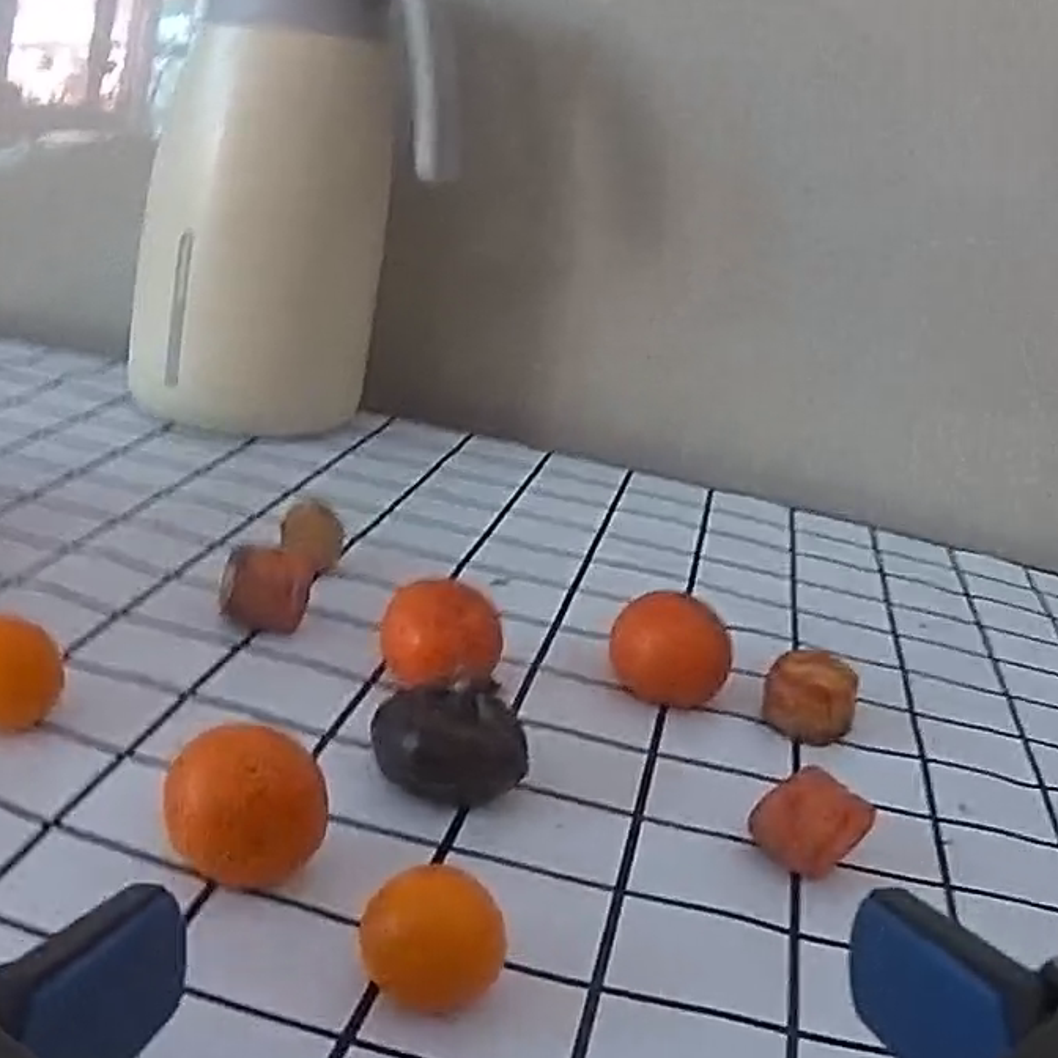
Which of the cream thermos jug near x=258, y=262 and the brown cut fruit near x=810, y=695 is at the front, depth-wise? brown cut fruit
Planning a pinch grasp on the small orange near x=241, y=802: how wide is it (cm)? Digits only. 4.0
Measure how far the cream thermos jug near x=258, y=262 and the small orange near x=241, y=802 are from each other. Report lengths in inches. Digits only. 15.5
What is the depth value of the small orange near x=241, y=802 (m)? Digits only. 0.265
